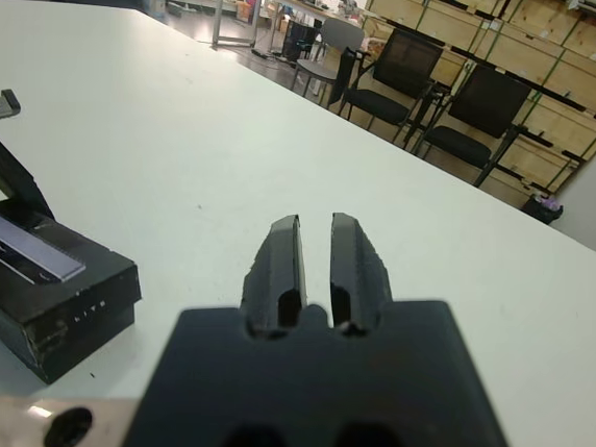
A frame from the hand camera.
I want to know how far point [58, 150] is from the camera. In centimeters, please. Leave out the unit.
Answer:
29.5
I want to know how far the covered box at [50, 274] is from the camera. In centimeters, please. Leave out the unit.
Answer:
14.5
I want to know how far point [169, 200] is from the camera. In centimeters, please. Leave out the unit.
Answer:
28.4
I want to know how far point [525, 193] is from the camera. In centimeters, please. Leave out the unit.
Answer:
219.8
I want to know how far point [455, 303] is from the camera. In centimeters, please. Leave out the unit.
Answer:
27.9
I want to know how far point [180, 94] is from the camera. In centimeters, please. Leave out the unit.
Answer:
48.9
